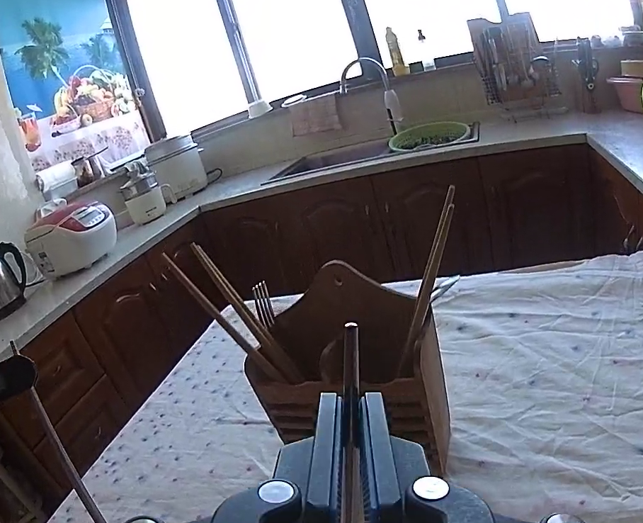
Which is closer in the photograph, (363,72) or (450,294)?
(450,294)

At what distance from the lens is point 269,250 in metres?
1.67

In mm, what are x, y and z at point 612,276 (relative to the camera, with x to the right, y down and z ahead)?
(394, 13, 499)

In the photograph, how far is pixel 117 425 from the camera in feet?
3.89

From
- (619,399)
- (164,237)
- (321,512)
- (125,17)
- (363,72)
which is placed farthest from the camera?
(125,17)

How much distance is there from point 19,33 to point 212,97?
1161 mm

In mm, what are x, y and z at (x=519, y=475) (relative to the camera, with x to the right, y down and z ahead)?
(164, 176, 304)

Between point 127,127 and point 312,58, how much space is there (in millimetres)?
1102

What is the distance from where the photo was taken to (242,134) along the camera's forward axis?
6.986 ft

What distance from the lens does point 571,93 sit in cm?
137.7

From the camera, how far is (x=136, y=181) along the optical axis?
168.0 centimetres

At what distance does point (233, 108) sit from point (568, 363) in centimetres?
222.3

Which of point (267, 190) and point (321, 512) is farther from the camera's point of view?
point (267, 190)

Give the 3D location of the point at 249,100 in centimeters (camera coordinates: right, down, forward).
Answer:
(-38.7, -85.5, 219.5)

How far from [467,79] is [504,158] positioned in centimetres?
58.9

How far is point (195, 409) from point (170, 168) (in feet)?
5.33

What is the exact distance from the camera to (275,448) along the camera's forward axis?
1.405ft

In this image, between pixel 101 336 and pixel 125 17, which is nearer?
pixel 101 336

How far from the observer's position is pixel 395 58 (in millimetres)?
1705

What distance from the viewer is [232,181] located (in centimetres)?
202.4

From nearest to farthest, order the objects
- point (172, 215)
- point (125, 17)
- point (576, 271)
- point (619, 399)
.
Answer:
point (619, 399) → point (576, 271) → point (172, 215) → point (125, 17)

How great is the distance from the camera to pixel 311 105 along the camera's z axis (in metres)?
1.91

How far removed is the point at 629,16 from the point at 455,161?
1226 mm
